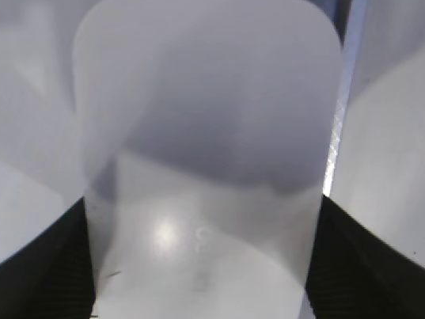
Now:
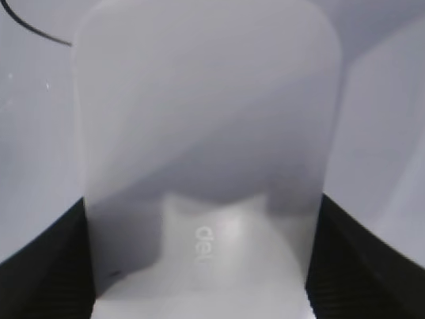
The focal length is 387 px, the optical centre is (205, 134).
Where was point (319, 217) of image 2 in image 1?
on the gripper
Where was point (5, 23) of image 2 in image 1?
out of view
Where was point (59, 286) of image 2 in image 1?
on the gripper
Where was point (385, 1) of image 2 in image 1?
out of view
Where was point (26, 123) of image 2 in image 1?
out of view
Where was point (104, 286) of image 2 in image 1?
moved
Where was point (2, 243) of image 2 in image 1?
out of view
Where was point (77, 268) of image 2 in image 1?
on the gripper
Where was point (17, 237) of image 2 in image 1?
out of view
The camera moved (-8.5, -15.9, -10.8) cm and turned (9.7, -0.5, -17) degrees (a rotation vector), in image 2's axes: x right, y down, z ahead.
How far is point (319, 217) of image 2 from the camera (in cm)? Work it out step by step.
Match in image 1: it moves with the camera, so can't triangulate
Estimated depth ≈ 10.2 cm
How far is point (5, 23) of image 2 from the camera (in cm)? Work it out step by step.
Match in image 1: out of view, so can't triangulate
Estimated depth ≈ 19.4 cm
